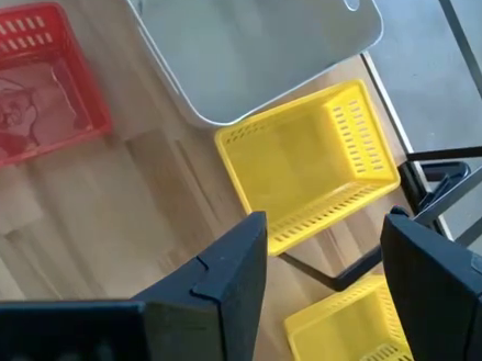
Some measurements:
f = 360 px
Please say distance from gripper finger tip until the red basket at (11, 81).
345 millimetres
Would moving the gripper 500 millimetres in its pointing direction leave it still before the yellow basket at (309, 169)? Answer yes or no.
no
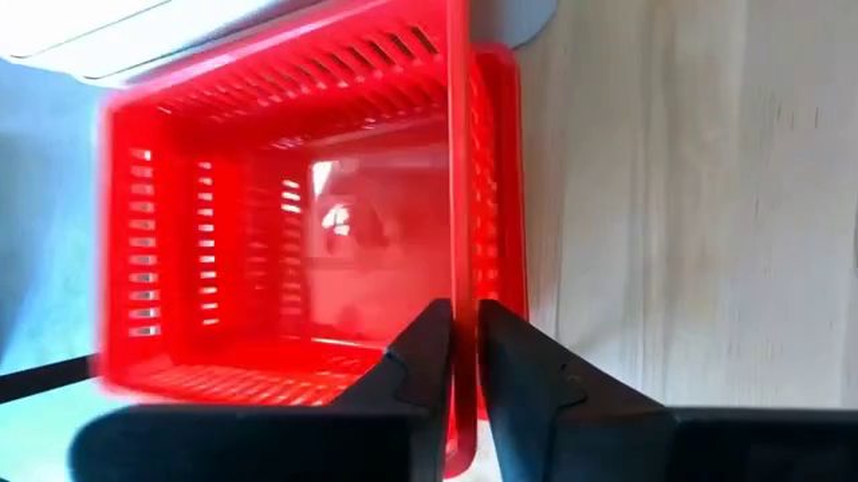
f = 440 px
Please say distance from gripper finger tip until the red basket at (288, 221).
196 millimetres
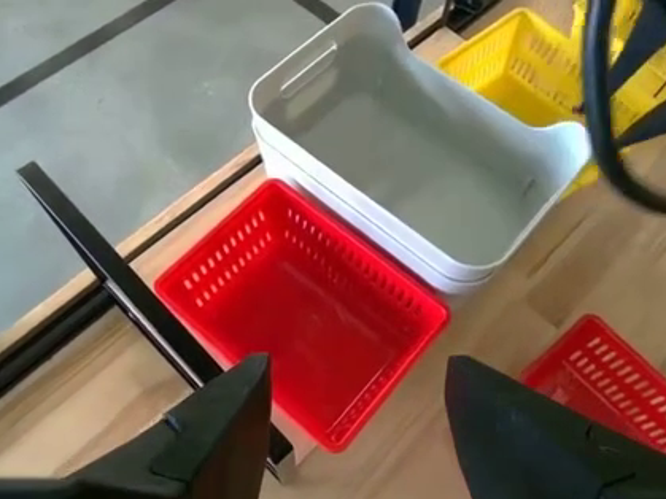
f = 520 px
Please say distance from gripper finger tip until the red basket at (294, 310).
312 millimetres
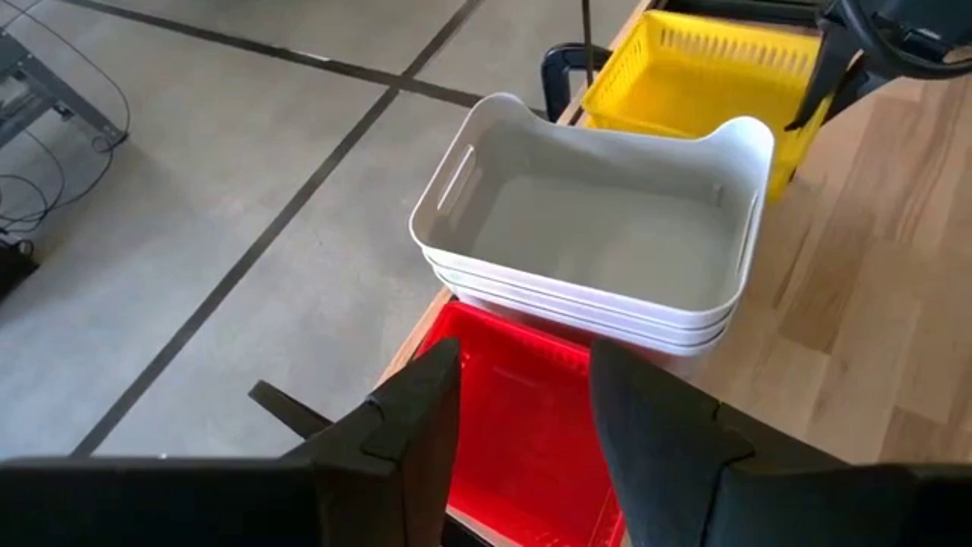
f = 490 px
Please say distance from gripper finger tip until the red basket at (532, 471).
285 millimetres
